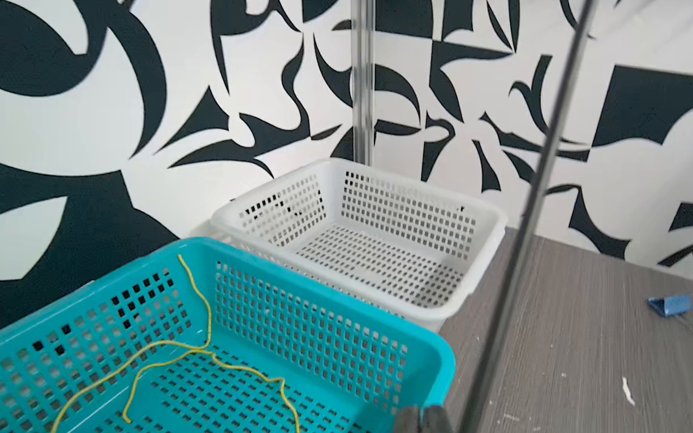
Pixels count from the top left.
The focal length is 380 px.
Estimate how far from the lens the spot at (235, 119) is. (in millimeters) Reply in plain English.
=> It's roughly 607 mm from the lens.
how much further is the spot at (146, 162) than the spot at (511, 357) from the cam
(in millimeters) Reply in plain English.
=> That's about 70 mm.
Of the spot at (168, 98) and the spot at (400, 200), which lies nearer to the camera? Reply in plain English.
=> Going with the spot at (168, 98).
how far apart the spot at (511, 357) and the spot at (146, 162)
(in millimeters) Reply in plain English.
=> It's about 503 mm.
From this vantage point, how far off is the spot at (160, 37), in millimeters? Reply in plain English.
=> Depth: 490 mm.
